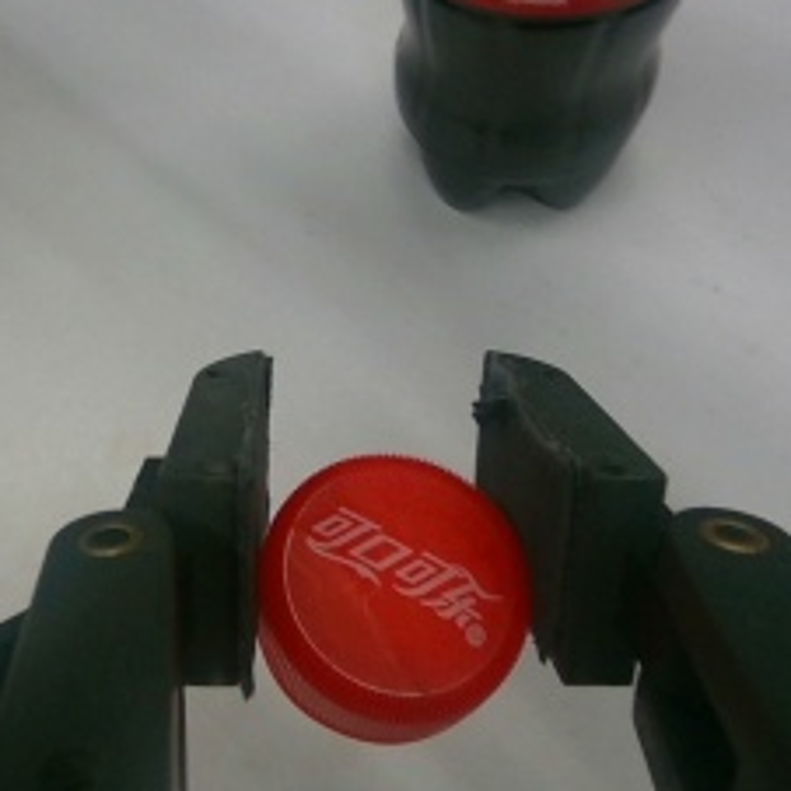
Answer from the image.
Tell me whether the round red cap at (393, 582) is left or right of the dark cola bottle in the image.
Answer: Left
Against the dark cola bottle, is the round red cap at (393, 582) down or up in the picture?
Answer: Down
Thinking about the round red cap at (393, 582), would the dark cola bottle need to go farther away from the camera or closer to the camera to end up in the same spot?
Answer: Closer
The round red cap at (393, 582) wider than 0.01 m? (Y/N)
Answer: Y
